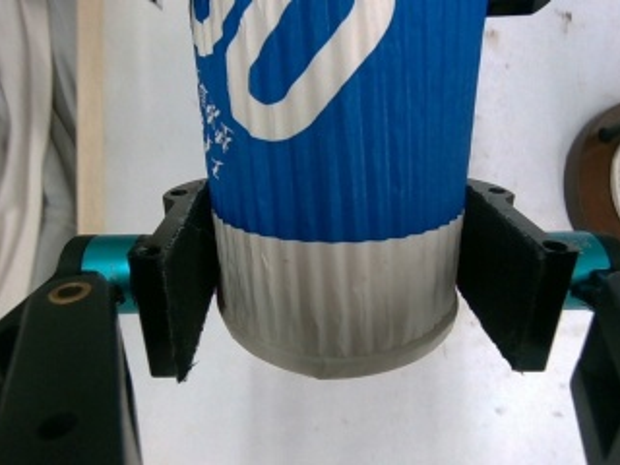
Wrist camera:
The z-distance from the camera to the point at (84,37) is 20.7 centimeters.
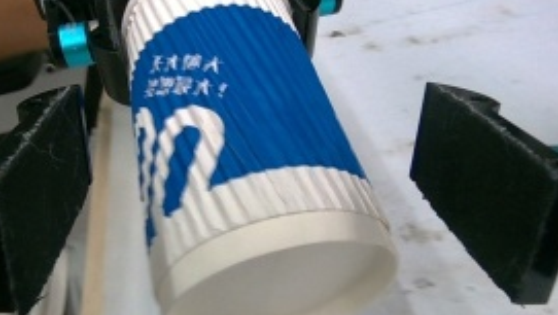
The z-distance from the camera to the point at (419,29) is 43.5 centimeters.
